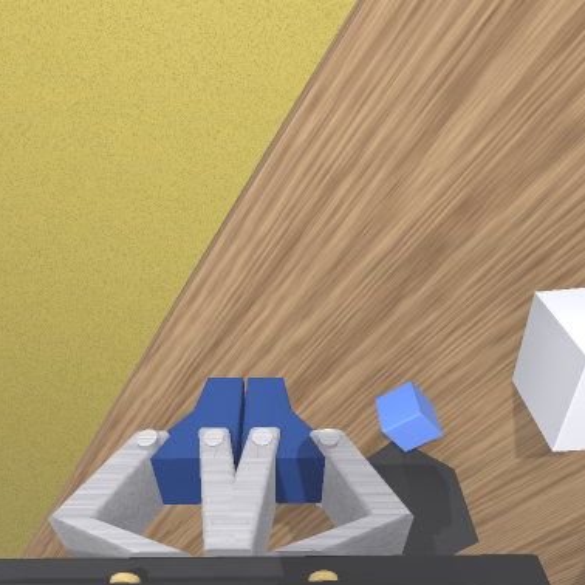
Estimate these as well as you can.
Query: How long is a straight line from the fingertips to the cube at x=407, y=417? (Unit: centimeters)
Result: about 16.7 cm
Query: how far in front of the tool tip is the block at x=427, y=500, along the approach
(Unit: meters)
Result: about 0.072 m
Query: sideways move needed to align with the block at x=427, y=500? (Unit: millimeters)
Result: right 104 mm
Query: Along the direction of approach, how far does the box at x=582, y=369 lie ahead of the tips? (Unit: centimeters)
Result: about 5.9 cm
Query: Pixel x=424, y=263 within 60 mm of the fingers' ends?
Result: no
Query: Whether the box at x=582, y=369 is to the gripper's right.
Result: yes
